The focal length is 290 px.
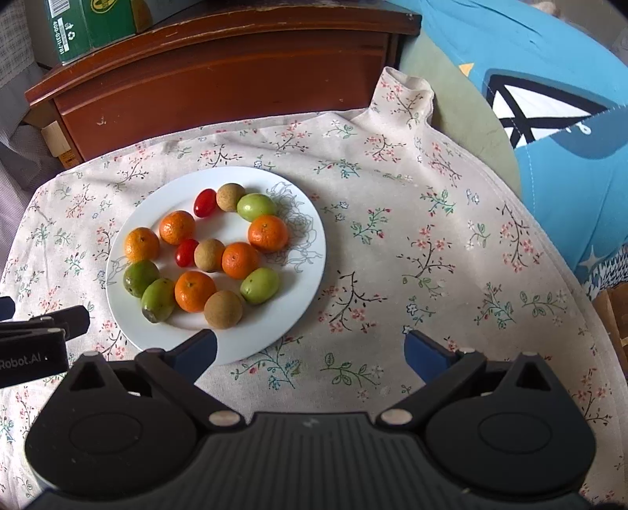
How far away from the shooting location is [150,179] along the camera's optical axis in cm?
30.8

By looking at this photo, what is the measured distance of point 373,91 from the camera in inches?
13.14

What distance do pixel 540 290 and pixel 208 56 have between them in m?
0.391

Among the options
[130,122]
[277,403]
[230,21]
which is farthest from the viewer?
[130,122]

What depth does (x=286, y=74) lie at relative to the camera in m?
0.296

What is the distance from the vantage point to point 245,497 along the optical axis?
0.115ft

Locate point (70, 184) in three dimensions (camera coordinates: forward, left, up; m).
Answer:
(0.308, 0.349, 0.115)

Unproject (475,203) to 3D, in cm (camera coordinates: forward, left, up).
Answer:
(23.2, -15.2, 5.5)

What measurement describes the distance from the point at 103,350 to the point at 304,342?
18.1cm

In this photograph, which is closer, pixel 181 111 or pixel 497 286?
pixel 497 286

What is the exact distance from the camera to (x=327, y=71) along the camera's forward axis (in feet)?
0.984

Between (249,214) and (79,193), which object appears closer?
(249,214)

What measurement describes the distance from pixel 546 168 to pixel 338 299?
0.191 meters

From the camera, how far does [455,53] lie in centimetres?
19.9

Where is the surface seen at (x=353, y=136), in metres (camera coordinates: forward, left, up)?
(0.335, -0.054, 0.157)

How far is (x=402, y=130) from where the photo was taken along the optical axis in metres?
0.330

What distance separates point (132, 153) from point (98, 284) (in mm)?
196

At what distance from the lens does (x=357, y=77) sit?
1.023 feet

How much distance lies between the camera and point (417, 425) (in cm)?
5.4

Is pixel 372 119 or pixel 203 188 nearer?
pixel 203 188

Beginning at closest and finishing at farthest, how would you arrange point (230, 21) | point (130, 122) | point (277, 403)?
point (277, 403)
point (230, 21)
point (130, 122)

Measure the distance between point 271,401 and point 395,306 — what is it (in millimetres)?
120

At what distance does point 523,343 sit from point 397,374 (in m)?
0.121
